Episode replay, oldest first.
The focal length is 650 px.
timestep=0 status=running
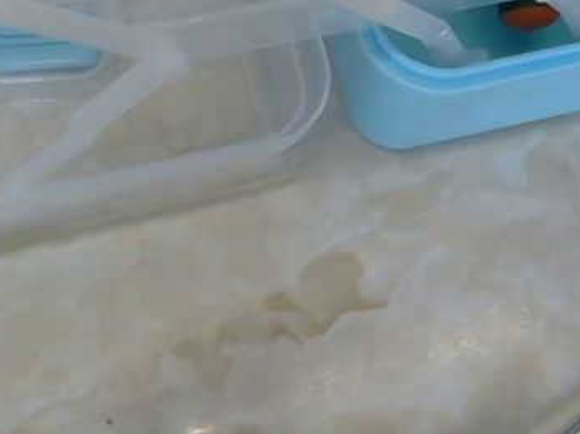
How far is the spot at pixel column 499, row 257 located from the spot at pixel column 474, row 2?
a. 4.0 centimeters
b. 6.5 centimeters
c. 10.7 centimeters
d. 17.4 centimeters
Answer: c.
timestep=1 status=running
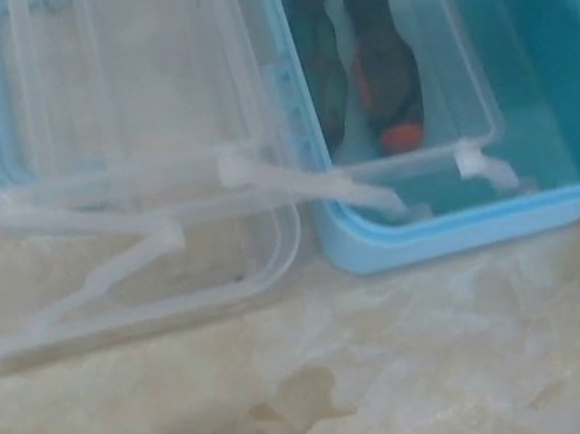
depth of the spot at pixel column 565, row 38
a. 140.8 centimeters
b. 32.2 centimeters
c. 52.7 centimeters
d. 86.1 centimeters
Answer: b.
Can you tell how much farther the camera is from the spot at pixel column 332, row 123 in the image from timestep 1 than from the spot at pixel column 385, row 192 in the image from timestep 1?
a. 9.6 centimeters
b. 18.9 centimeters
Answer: a.
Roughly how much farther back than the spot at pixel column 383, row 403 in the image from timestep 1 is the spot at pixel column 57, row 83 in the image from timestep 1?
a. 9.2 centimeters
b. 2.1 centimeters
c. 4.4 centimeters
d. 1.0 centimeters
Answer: c.
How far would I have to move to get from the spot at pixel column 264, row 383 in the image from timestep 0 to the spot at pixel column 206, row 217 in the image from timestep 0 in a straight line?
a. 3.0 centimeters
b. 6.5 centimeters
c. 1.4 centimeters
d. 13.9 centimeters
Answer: b.
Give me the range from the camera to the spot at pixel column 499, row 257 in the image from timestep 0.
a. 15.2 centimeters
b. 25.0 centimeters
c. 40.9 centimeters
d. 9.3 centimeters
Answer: b.
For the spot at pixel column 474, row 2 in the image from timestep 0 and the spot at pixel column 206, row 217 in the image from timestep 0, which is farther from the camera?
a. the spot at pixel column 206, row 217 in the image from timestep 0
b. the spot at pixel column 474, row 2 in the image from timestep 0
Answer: a.
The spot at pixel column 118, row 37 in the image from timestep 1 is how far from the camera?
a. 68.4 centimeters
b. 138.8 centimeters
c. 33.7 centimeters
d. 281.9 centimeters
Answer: c.
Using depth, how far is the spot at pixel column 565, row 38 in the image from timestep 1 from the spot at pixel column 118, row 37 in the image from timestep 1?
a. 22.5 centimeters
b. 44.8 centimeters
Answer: a.
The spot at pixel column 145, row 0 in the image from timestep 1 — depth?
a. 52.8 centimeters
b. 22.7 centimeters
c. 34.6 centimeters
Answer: c.
